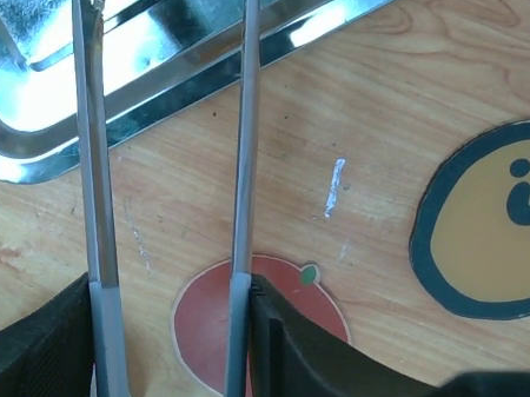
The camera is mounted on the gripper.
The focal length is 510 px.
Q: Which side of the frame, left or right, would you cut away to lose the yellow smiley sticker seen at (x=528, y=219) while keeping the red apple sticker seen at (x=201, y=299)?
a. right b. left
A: a. right
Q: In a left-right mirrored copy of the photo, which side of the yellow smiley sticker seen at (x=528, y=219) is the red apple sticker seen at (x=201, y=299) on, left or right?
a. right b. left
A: a. right
